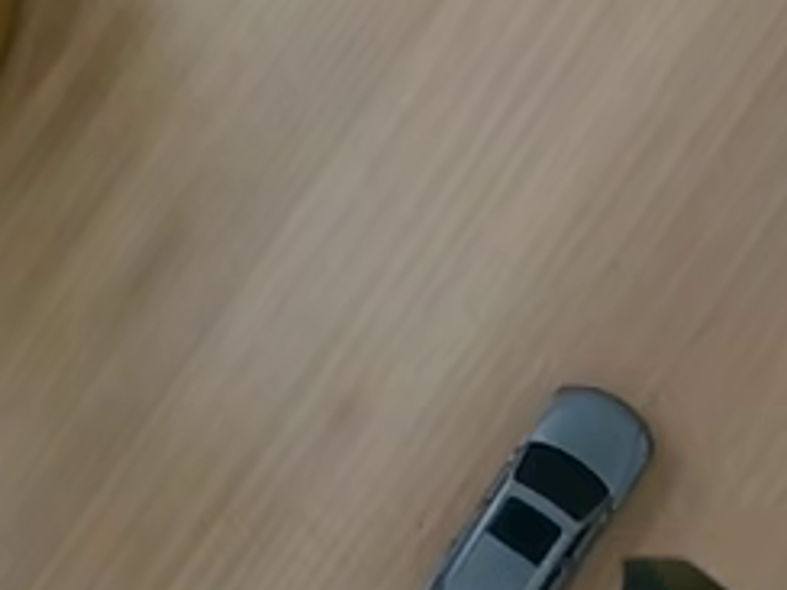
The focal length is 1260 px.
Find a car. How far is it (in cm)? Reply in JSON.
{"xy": [495, 588], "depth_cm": 26.7}
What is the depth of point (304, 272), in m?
0.32
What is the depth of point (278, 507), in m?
0.31
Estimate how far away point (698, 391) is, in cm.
29.1
